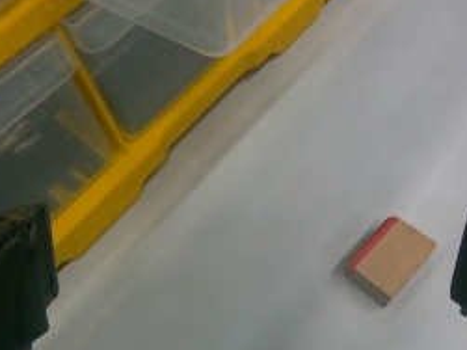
(1) narrower than 0.99 centimetres, the block? Yes or no?
Solution: no
(2) How long is the block, as best you can tell? (Unit: centimeters) A rough figure will do. Spell it out.
Solution: four centimetres
